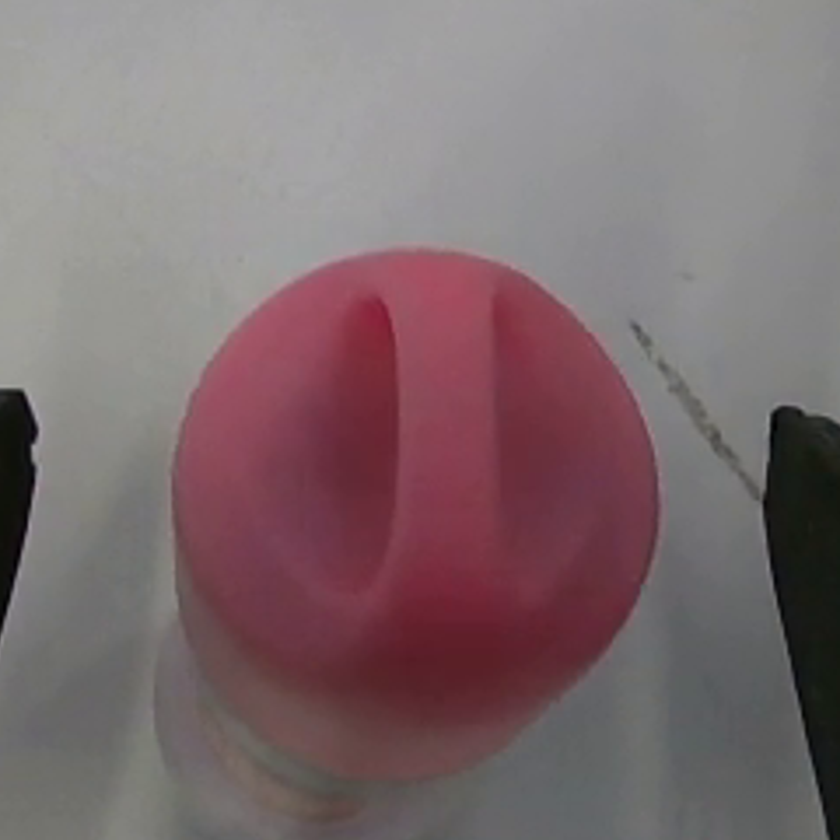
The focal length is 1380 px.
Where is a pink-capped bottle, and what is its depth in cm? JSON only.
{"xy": [418, 502], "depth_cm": 10.4}
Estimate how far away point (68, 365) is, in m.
0.244
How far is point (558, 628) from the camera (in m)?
0.108
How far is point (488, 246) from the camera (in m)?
0.270
